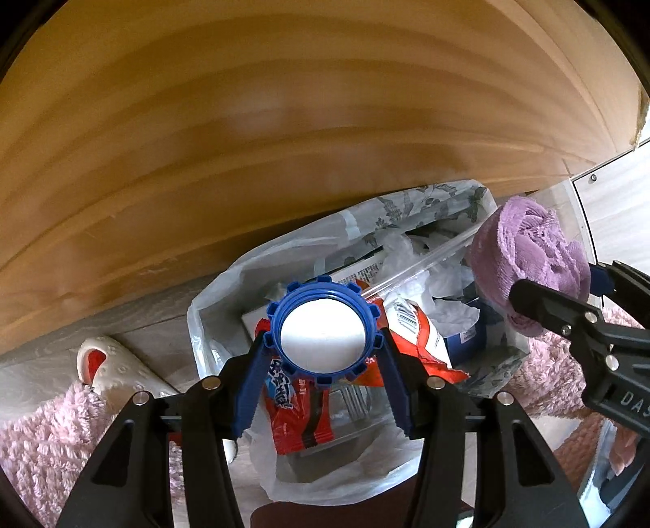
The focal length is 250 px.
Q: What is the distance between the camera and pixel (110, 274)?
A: Measured from the camera, pixel (110, 274) is 131 mm away.
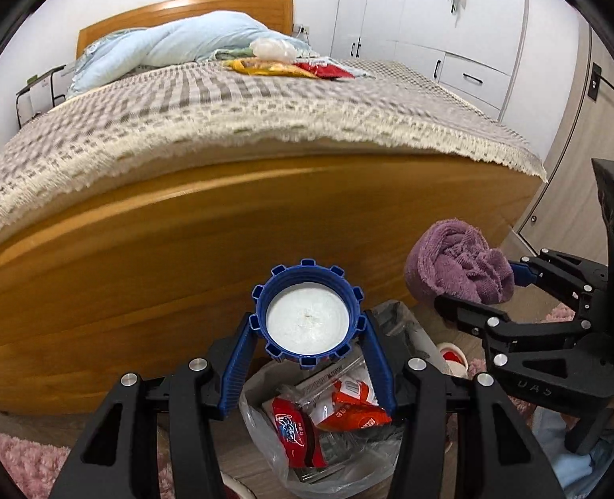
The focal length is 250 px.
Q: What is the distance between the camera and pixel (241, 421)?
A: Measured from the camera, pixel (241, 421) is 359 mm away.
